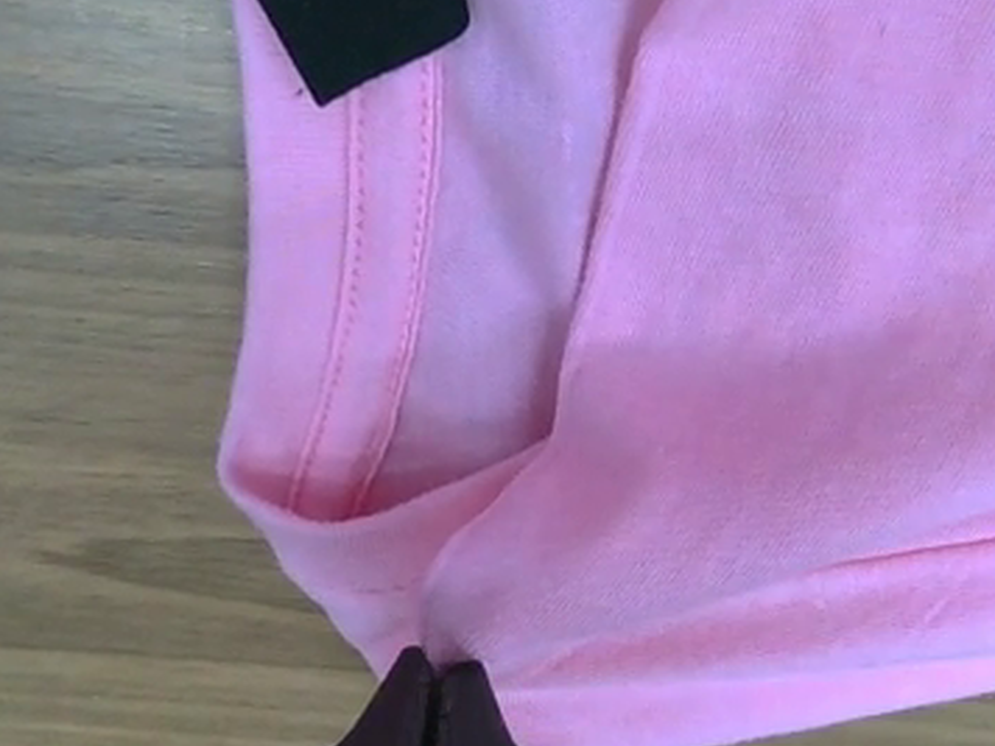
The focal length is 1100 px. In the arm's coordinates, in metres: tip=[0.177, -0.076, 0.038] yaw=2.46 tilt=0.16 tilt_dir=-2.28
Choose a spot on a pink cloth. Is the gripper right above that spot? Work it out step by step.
Pink cloth: pixel (834, 317)
Spot straight below the gripper: (440, 625)
Gap right in the image ~ 0.049 m
Gap up in the image ~ 0.044 m
Image right, in the arm's axes = (cos(yaw), sin(yaw)) = (cos(2.46), sin(2.46)) = (-0.777, 0.630)
Image up, in the arm's axes = (-sin(yaw), cos(yaw)) = (-0.630, -0.777)
Move = gap right * image right + gap up * image up = 0.049 * (-0.777, 0.630) + 0.044 * (-0.630, -0.777) = (-0.066, -0.003) m
Goal = tip + move = (0.177, -0.076) + (-0.066, -0.003) = (0.111, -0.079) m
Distance to move = sqrt((-0.066)**2 + (-0.003)**2) = 0.066 m
Lined up (within 0.02 m)? 0.066 >= 0.02, so no
